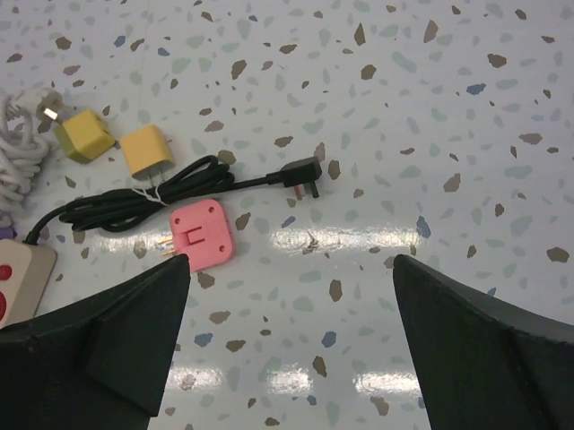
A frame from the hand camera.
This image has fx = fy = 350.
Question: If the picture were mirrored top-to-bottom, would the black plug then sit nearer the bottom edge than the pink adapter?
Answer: yes

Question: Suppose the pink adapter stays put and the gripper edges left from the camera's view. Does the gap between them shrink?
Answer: yes

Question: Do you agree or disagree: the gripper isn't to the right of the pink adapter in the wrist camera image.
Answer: disagree

